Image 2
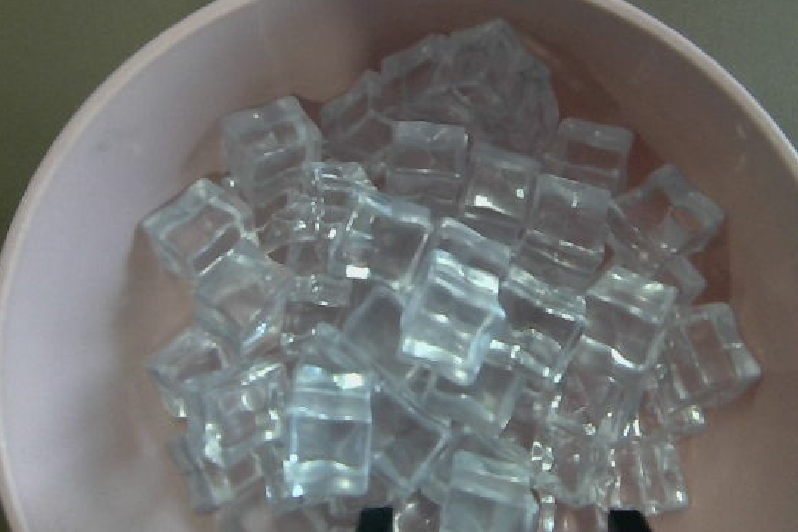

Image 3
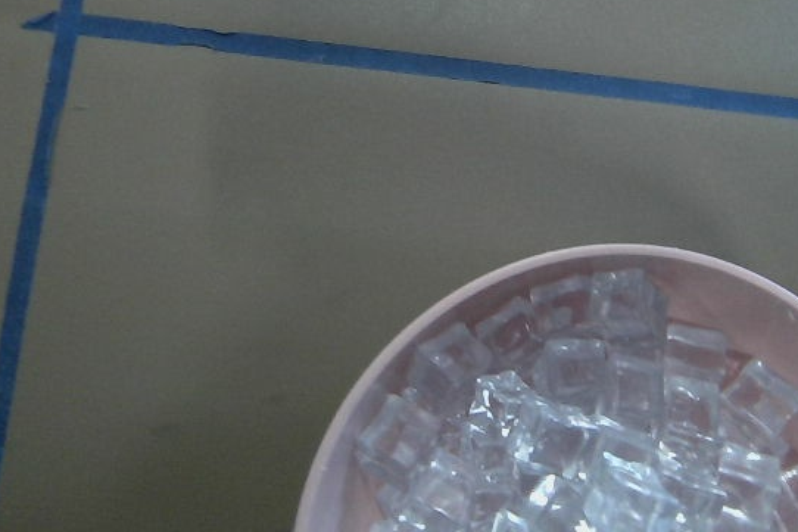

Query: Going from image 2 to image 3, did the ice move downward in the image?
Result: yes
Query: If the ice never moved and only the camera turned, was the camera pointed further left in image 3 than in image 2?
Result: yes
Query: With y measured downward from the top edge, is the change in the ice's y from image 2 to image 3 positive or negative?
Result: positive
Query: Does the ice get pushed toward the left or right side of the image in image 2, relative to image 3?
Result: left
